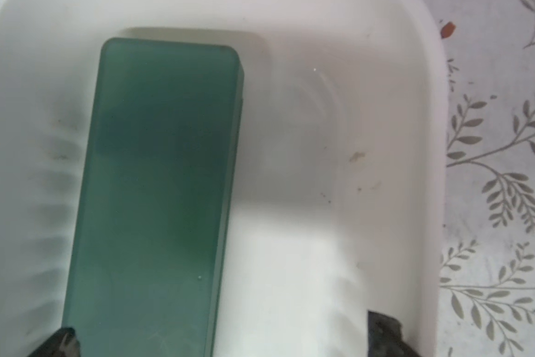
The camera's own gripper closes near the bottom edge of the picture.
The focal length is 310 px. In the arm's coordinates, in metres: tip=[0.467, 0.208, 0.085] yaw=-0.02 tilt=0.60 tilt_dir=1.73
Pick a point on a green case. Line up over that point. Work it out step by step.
Green case: at (158, 178)
Spot straight below the gripper: (240, 293)
Gap right in the picture ≈ -0.036 m
Gap up in the picture ≈ 0.052 m
Picture right, in the arm's axes = (cos(yaw), sin(yaw)) = (cos(-0.02), sin(-0.02)) = (1.000, -0.020)
Picture up, in the arm's axes = (-sin(yaw), cos(yaw)) = (0.020, 1.000)
Move = gap right · picture right + gap up · picture up = -0.036 · (1.000, -0.020) + 0.052 · (0.020, 1.000) = (-0.035, 0.053) m
Target = tip + move = (0.467, 0.208) + (-0.035, 0.053) = (0.432, 0.261) m
Distance to move = √((-0.035)² + 0.053²) = 0.064 m
Lined up before moving (within 0.02 m)? 0.064 ≥ 0.02, so no
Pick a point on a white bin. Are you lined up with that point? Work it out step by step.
White bin: at (324, 20)
Spot straight below the gripper: (240, 293)
Gap right in the picture ≈ 0.037 m
Gap up in the picture ≈ 0.111 m
Picture right, in the arm's axes = (cos(yaw), sin(yaw)) = (cos(-0.02), sin(-0.02)) = (1.000, -0.020)
Picture up, in the arm's axes = (-sin(yaw), cos(yaw)) = (0.020, 1.000)
Move = gap right · picture right + gap up · picture up = 0.037 · (1.000, -0.020) + 0.111 · (0.020, 1.000) = (0.039, 0.110) m
Target = tip + move = (0.467, 0.208) + (0.039, 0.110) = (0.506, 0.318) m
Distance to move = √(0.039² + 0.110²) = 0.117 m
Lined up (within 0.02 m)? 0.117 ≥ 0.02, so no
